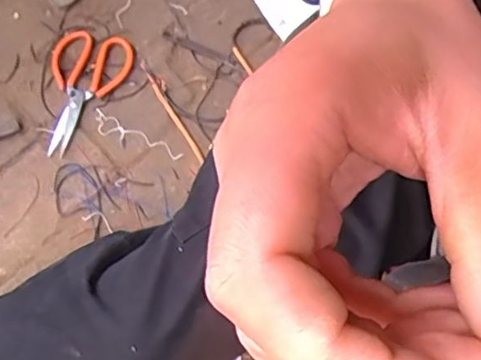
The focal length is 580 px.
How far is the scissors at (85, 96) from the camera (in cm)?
78.9
